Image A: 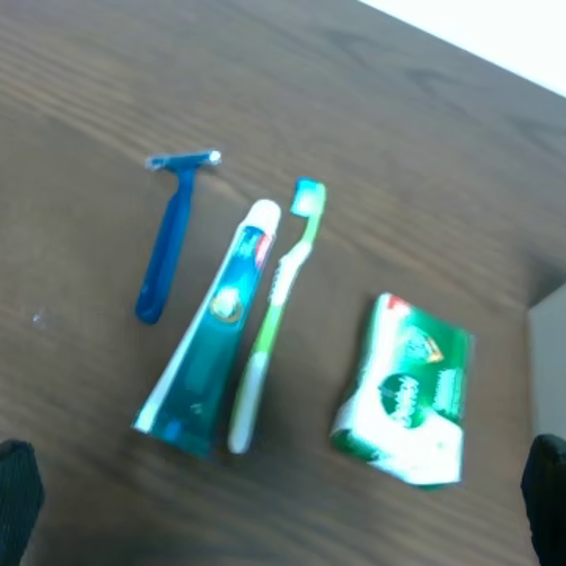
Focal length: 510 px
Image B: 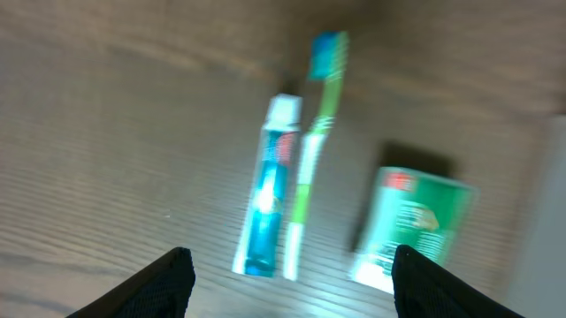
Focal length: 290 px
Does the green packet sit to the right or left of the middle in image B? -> right
